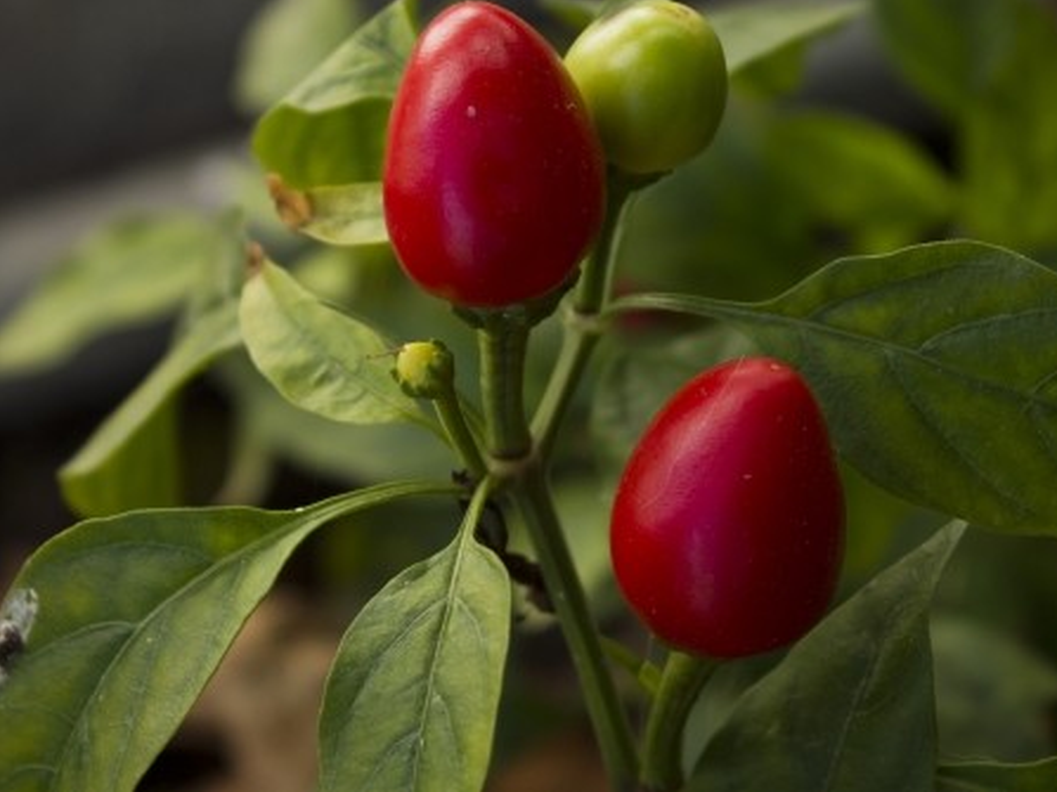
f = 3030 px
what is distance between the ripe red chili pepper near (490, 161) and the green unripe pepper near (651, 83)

Looks like 1.8 cm.

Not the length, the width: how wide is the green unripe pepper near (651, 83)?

Approximately 1.5 cm.

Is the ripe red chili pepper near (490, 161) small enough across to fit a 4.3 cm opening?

yes

